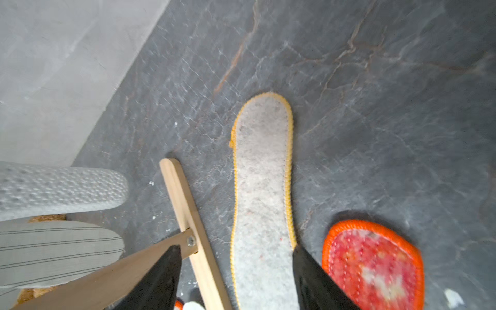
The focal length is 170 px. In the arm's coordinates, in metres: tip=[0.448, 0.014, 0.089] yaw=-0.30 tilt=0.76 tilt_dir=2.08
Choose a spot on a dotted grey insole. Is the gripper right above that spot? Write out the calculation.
Dotted grey insole: at (38, 190)
Spot straight below the gripper: (282, 221)
Error right in the image ~ -0.237 m
Error up in the image ~ 0.017 m
Image right, in the arm's axes = (cos(yaw), sin(yaw)) = (cos(-0.30), sin(-0.30)) = (0.955, -0.296)
Image up, in the arm's axes = (-sin(yaw), cos(yaw)) = (0.296, 0.955)
Move = error right * image right + error up * image up = -0.237 * (0.955, -0.296) + 0.017 * (0.296, 0.955) = (-0.221, 0.086) m
Goal = tip + move = (0.448, 0.014) + (-0.221, 0.086) = (0.227, 0.100) m
Length of the move = sqrt((-0.221)**2 + 0.086**2) = 0.237 m
Lined up (within 0.02 m)? 0.237 >= 0.02, so no
